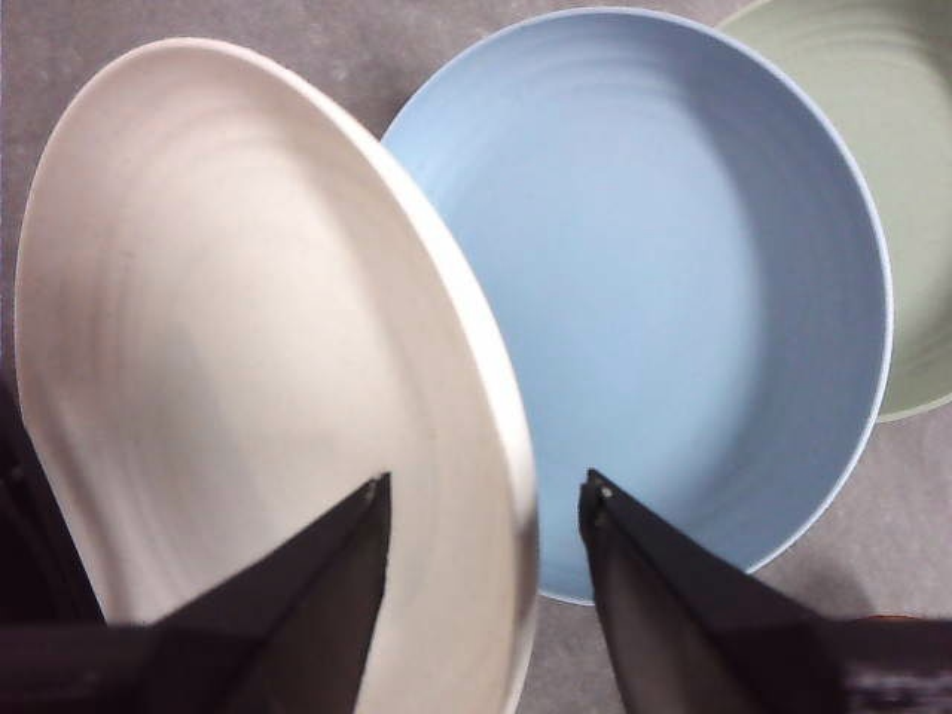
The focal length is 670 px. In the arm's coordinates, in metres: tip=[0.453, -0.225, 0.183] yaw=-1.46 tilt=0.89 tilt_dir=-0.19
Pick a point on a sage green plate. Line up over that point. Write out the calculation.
Sage green plate: pixel (870, 58)
Spot straight below the gripper: (486, 494)
Error right in the picture: about 0.191 m
Error up in the picture: about 0.222 m
Picture right, in the arm's axes = (cos(yaw), sin(yaw)) = (cos(-1.46), sin(-1.46)) = (0.111, -0.994)
Picture up, in the arm's axes = (-sin(yaw), cos(yaw)) = (0.994, 0.111)
Move = error right * picture right + error up * picture up = 0.191 * (0.111, -0.994) + 0.222 * (0.994, 0.111) = (0.242, -0.165) m
Target = tip + move = (0.453, -0.225) + (0.242, -0.165) = (0.695, -0.390) m
Distance to move = sqrt(0.242^2 + (-0.165)^2) = 0.293 m
Lined up to begin with (within 0.02 m)? 0.293 >= 0.02, so no
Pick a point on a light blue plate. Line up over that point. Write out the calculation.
Light blue plate: pixel (659, 214)
Spot straight below the gripper: (486, 494)
Error right in the picture: about 0.076 m
Error up in the picture: about 0.116 m
Picture right, in the arm's axes = (cos(yaw), sin(yaw)) = (cos(-1.46), sin(-1.46)) = (0.111, -0.994)
Picture up, in the arm's axes = (-sin(yaw), cos(yaw)) = (0.994, 0.111)
Move = error right * picture right + error up * picture up = 0.076 * (0.111, -0.994) + 0.116 * (0.994, 0.111) = (0.124, -0.063) m
Target = tip + move = (0.453, -0.225) + (0.124, -0.063) = (0.577, -0.288) m
Distance to move = sqrt(0.124^2 + (-0.063)^2) = 0.139 m
Lined up to begin with (within 0.02 m)? 0.139 >= 0.02, so no
